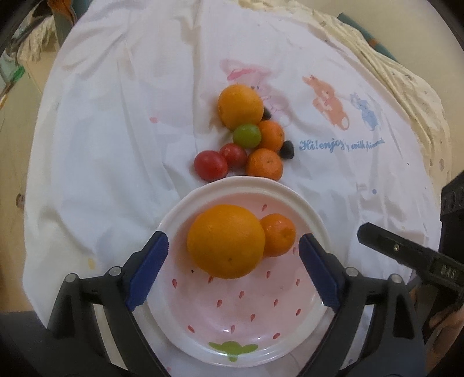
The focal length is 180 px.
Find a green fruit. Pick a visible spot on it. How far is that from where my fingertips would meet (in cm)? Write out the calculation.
Where the fingertips would meet: pixel (232, 232), depth ≈ 13.1 cm
Green fruit: pixel (247, 135), depth ≈ 19.0 cm
Forward = object depth - fingertip depth = 19.0 - 13.1 = 5.9 cm
Right of the fingertips ≈ 1.6 cm
Down from the fingertips ≈ -9.0 cm
Distance = √(forward² + right² + down²) = √(5.9² + 1.6² + (-9.0)²) = 10.9 cm
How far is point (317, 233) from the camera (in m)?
0.186
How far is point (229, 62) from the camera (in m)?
0.259
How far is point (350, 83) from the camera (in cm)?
37.6
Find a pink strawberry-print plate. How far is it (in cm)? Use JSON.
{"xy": [250, 320], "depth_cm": 14.8}
